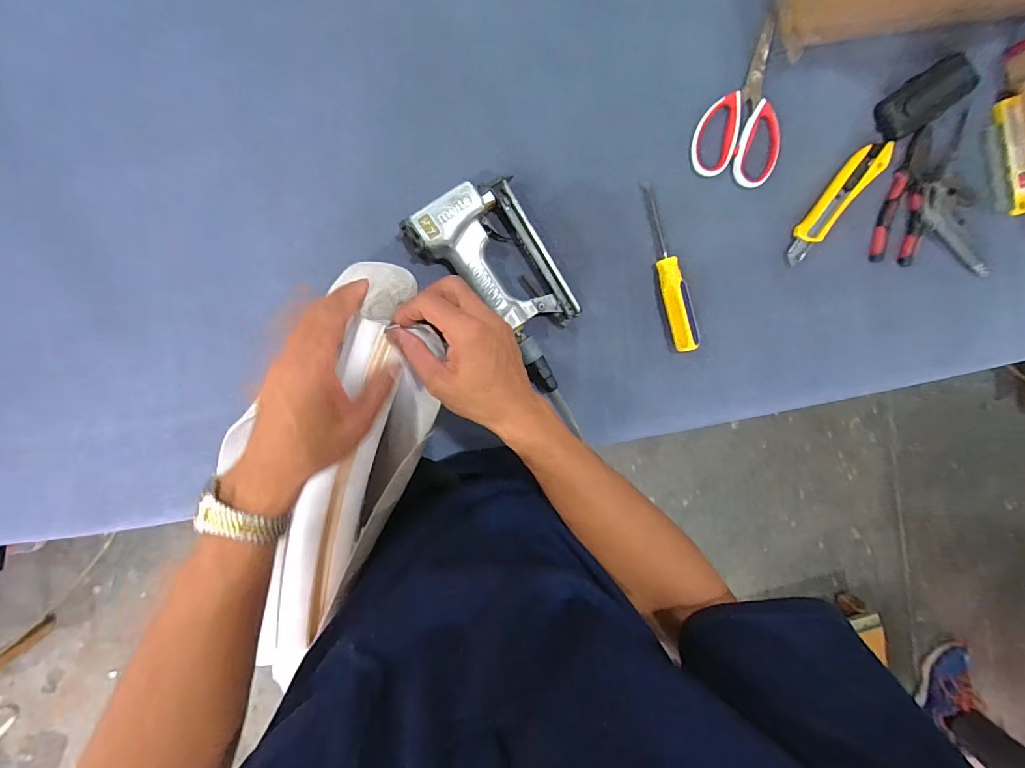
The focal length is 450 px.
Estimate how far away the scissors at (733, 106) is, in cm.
51.6
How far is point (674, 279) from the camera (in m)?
0.517
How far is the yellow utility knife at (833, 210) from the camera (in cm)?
53.5
